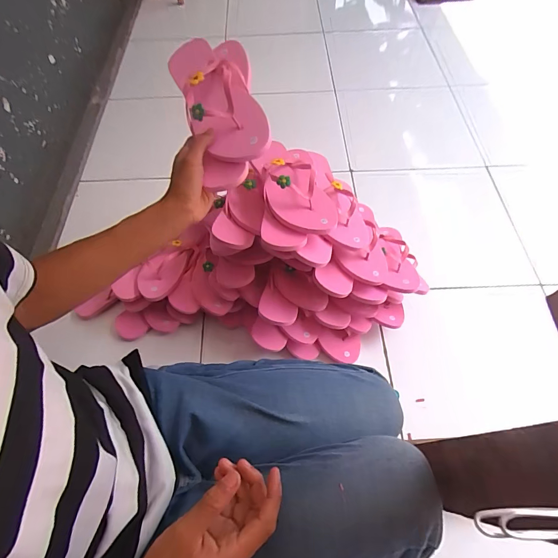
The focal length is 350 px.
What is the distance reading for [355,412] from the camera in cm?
48.6

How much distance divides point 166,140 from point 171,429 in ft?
3.626

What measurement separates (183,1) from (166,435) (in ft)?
5.193

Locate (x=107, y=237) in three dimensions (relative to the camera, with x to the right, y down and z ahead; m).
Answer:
(-0.215, -0.052, 0.440)

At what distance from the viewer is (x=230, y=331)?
81.2 cm

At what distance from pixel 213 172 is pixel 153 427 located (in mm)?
335

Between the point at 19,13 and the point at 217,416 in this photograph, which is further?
the point at 19,13

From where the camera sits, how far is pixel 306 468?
38.0 centimetres

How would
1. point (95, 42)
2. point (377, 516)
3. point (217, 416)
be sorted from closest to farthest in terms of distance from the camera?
point (377, 516) → point (217, 416) → point (95, 42)

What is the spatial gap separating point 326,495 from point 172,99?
3.928 ft

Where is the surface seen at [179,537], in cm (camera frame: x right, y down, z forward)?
(-8.4, 21.9, 29.6)

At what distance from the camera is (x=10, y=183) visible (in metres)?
0.802

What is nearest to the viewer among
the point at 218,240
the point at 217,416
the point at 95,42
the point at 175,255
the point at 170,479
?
the point at 170,479

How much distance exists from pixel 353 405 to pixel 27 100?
101.5 centimetres

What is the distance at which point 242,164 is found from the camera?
18.38 inches

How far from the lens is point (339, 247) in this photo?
607 millimetres

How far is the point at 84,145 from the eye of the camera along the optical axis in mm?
1007

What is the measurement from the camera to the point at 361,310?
0.689 meters

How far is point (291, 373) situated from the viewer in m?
0.511

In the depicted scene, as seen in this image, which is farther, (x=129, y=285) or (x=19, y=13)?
(x=19, y=13)

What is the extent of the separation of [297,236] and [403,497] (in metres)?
0.361

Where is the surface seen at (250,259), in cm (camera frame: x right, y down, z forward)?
(-5.3, -3.6, 65.8)

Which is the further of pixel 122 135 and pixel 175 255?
pixel 122 135
